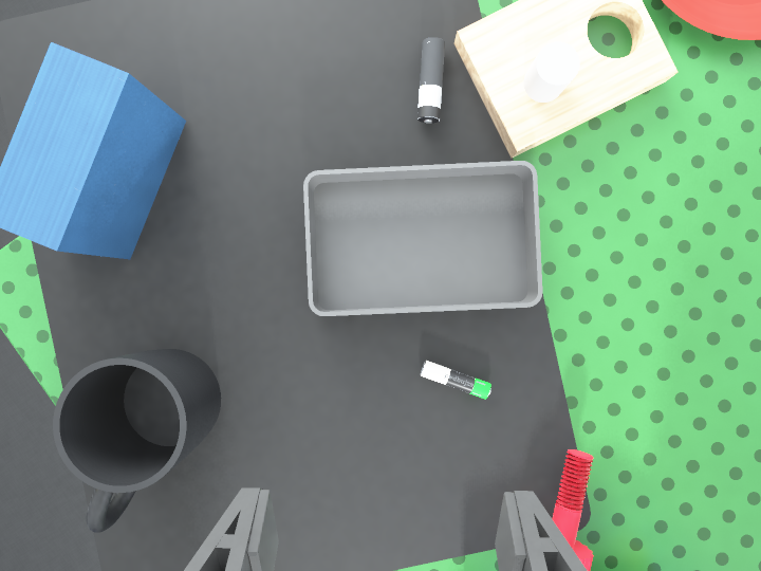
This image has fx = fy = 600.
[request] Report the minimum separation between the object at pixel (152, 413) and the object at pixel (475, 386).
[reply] 13 centimetres
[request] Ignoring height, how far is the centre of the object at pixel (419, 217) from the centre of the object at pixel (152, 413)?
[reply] 19 centimetres
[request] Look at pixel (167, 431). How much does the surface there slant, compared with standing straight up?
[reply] 90°
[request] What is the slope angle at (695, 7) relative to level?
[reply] 25°
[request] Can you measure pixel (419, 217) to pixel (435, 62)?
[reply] 10 centimetres
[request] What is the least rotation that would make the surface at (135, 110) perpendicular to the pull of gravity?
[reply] 90°
